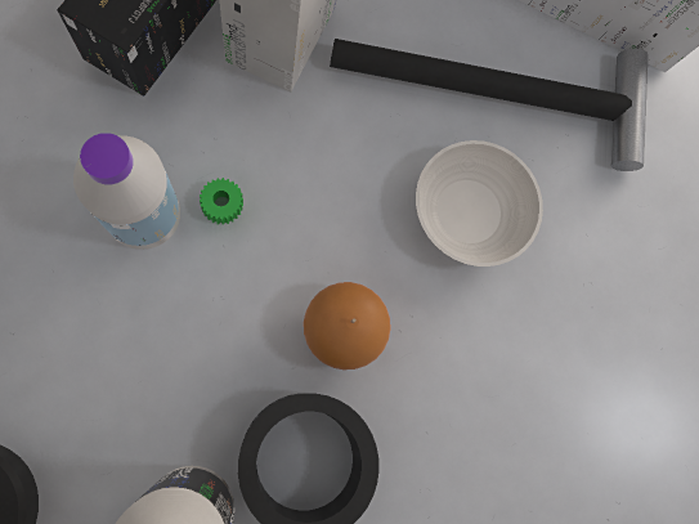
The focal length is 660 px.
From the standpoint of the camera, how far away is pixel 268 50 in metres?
0.53

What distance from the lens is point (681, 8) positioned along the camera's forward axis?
555mm

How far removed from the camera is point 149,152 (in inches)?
17.63

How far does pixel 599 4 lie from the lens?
1.935 feet

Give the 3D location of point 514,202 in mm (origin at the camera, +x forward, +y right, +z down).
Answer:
(576, 143, -52)

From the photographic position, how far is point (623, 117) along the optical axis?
23.43 inches

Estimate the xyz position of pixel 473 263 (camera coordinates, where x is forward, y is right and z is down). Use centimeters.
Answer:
(53.8, 10.0, 0.1)

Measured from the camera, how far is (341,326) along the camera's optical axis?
0.48 metres

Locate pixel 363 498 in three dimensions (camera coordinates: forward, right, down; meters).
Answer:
(0.478, 0.010, 0.169)

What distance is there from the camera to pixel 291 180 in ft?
1.85

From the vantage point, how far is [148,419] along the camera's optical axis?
51.4 cm

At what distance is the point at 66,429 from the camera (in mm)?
504
